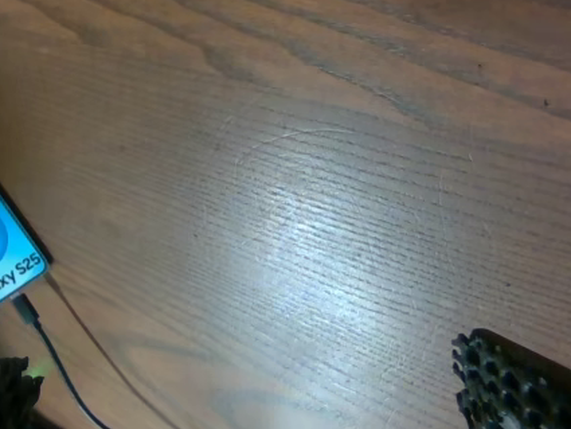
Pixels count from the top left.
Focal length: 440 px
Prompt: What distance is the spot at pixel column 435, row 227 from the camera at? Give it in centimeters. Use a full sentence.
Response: Relative to the camera, the spot at pixel column 435, row 227 sits at a depth of 20.7 centimeters.

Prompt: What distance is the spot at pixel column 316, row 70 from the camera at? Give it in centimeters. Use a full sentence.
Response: The spot at pixel column 316, row 70 lies at roughly 19.7 centimeters from the camera.

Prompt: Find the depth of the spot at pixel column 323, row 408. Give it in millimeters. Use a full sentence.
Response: The distance between the lens and the spot at pixel column 323, row 408 is 272 millimeters.

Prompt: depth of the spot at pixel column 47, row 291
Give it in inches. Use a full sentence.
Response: The estimated depth of the spot at pixel column 47, row 291 from the camera is 12.9 inches.

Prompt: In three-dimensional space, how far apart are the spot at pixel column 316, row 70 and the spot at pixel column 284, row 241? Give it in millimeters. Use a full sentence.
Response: From the spot at pixel column 316, row 70 to the spot at pixel column 284, row 241 it is 88 millimeters.

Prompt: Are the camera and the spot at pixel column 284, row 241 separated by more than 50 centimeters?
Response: No.

